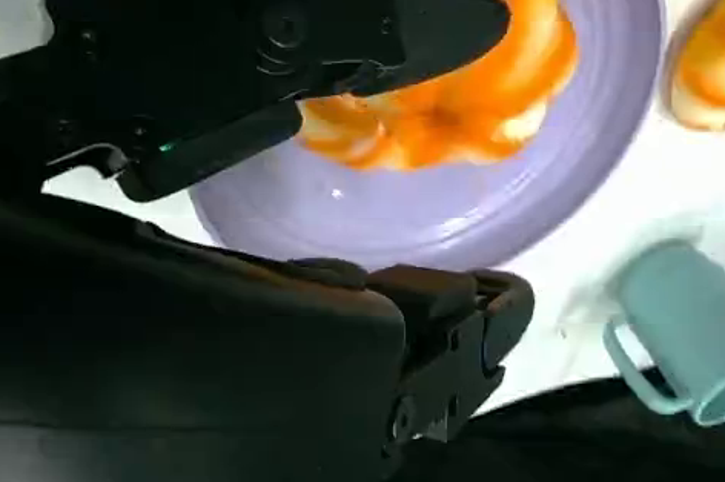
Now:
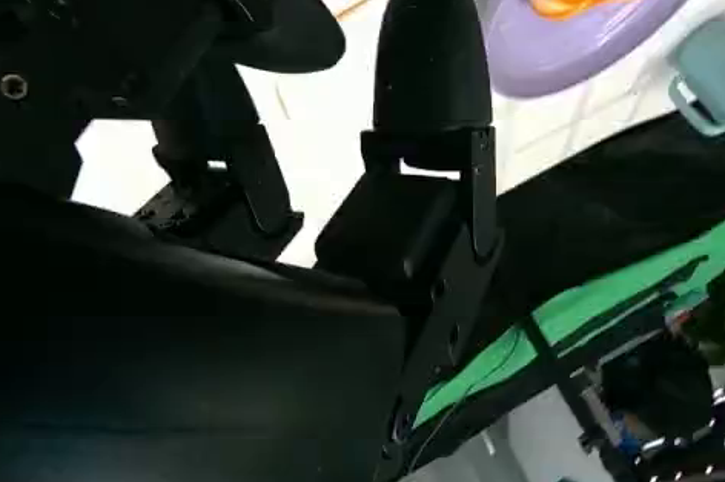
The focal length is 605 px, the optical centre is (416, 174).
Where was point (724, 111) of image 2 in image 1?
[682, 378]
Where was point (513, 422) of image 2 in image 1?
out of view
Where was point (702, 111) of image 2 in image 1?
[655, 377]
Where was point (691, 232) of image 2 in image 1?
out of view
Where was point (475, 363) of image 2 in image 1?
out of view
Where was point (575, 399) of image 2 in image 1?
out of view
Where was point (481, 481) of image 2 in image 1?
out of view
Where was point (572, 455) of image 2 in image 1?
out of view
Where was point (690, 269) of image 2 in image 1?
out of view
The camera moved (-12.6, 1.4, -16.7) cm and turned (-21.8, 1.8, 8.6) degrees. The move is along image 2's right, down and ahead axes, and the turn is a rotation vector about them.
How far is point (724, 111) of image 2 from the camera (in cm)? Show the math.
In image 1: (682, 378)
Lens distortion: small
Without the rotation = (682, 378) rotated by (21.8, -1.8, -8.6) degrees = (659, 102)
Parallax in x = 659 − 724 = -65 px
Pixels from centre = 659 − 416 = 243 px
Depth = (focal length × move right − pixels from centre × move ahead) ÷ parallax = (605 × (-12.6) − 243 × (-16.7)) ÷ (-65) = (-7623 − (-4058.1)) ÷ (-65) = -3564.9 ÷ (-65) = 54.8 cm
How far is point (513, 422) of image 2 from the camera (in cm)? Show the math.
In image 1: out of view, so can't triangulate
Estimated depth ≈ 159.5 cm
